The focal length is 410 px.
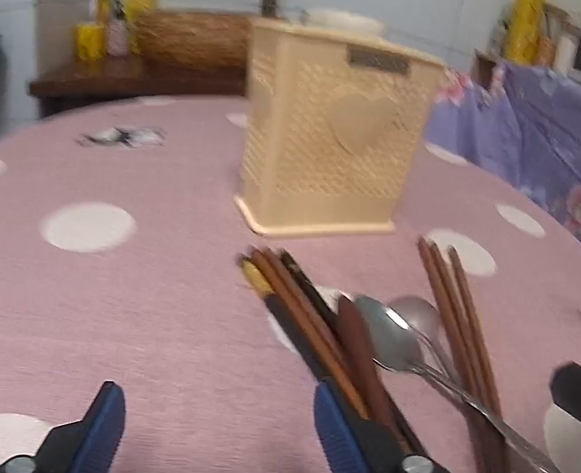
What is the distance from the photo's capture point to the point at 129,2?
38.87 inches

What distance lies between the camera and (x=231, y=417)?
0.175m

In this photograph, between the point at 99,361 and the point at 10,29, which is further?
the point at 10,29

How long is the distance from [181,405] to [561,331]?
1.006 feet

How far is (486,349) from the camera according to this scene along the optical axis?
0.251m

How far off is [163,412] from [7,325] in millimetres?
108

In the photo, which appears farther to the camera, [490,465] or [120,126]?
[120,126]

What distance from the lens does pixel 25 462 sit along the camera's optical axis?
0.196 ft

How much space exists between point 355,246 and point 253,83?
14.7 centimetres

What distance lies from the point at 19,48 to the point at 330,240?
877 millimetres

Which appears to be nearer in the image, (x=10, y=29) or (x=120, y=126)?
(x=120, y=126)

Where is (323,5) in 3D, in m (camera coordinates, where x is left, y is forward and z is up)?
(-0.130, 1.143, 0.727)

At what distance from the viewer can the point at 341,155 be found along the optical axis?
11.75 inches

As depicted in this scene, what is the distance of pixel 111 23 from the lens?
3.147 ft

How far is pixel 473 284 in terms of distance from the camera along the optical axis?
1.032 feet

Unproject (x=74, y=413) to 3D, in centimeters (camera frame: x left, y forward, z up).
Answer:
(9.7, 15.5, -8.0)

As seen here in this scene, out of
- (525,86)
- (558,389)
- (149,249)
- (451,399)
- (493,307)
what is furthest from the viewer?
(525,86)

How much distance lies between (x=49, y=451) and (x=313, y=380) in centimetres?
15.3

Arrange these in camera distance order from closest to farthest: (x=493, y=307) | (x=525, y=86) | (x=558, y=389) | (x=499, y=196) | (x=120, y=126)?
(x=558, y=389) → (x=493, y=307) → (x=120, y=126) → (x=499, y=196) → (x=525, y=86)

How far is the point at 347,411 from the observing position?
9.7 cm

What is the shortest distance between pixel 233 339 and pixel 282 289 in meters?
0.049

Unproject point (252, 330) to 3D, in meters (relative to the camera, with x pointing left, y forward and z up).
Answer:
(0.021, 0.226, -0.053)

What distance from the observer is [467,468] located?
169mm
